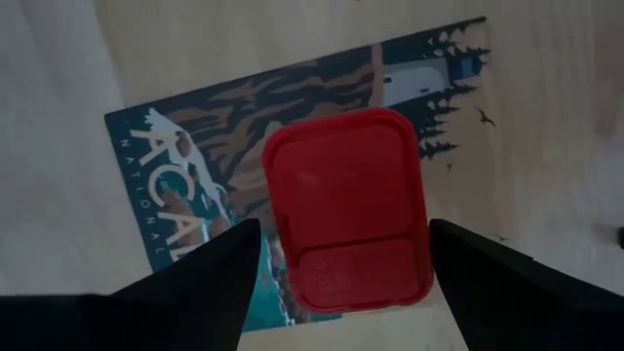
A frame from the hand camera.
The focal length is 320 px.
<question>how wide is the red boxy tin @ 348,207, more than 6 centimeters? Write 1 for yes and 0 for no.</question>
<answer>0</answer>
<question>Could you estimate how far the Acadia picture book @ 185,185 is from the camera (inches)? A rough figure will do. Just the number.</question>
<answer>8</answer>
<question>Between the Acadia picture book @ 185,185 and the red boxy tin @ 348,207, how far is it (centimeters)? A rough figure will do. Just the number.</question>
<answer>13</answer>
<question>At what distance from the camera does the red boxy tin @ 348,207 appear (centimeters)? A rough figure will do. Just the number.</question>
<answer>10</answer>
